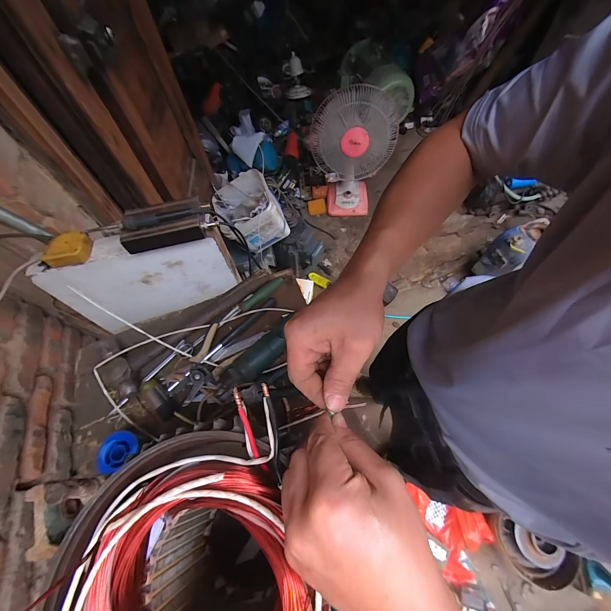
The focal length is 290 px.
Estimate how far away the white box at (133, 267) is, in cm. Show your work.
Edge pixels: (32, 283), (203, 206)
Physical size ≈ 41.5 cm
Apparent size = √((203 - 32)² + (283 - 206)²) = 188 px
Distance = focal length · physical size / apparent size = 290 · 41.5 / 188 = 64.0 cm
